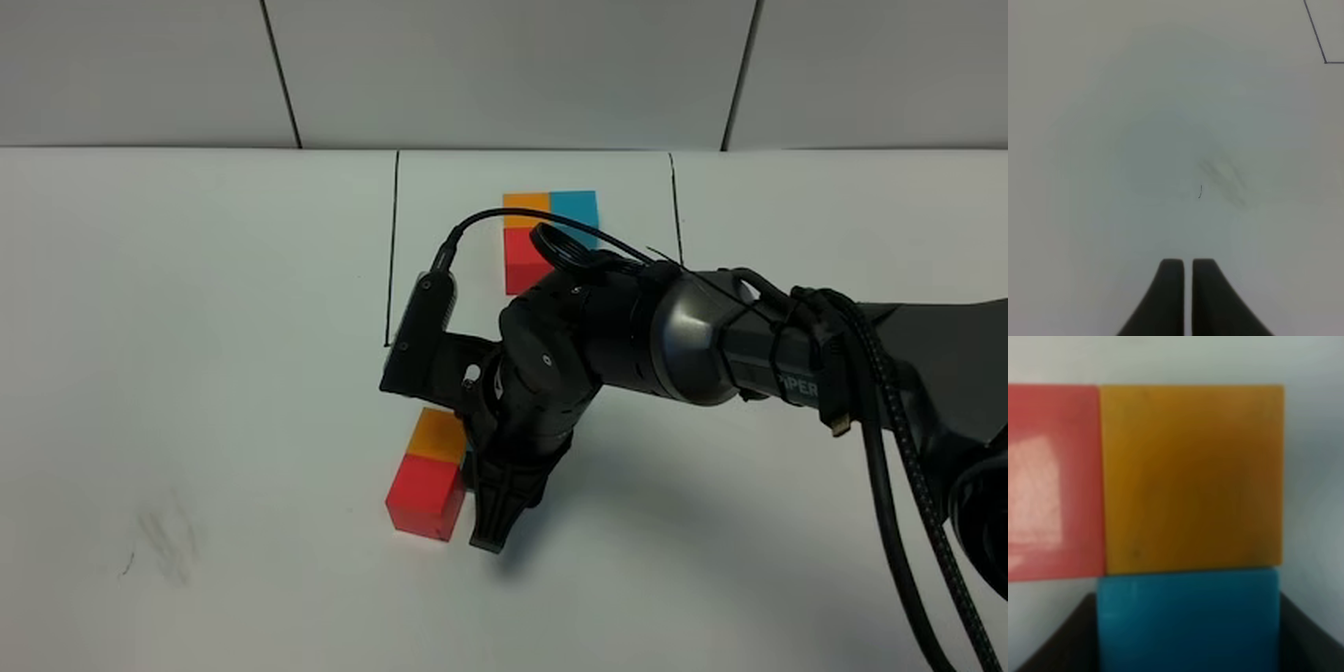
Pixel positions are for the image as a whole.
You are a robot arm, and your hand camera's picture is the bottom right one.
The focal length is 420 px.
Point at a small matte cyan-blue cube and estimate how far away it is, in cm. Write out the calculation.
Location: (1187, 619)
Endpoints: (1097, 620), (1279, 620)
Size in the image = 1279 - 1097 = 182 px
Physical size ≈ 4.4 cm
Distance from the camera = focal length * physical size / size in the image = 420 * 4.4 / 182 = 10.2 cm
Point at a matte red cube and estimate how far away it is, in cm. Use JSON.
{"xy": [1019, 483], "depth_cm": 9.6}
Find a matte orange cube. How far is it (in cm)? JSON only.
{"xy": [1192, 479], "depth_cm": 9.8}
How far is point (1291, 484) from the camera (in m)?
0.14
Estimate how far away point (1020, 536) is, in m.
0.10
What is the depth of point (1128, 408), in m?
0.10
